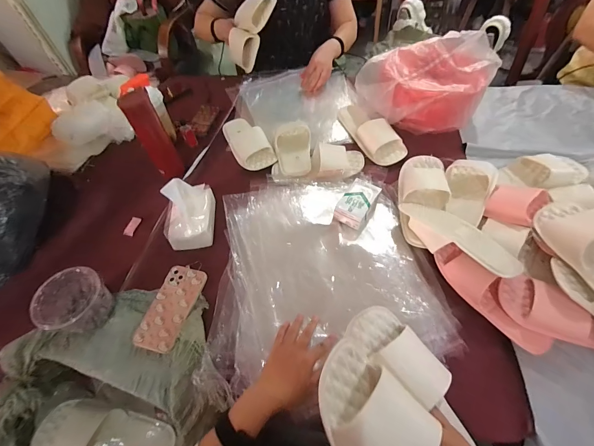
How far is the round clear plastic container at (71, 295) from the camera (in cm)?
56.3
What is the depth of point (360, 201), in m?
0.645
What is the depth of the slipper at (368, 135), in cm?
81.8
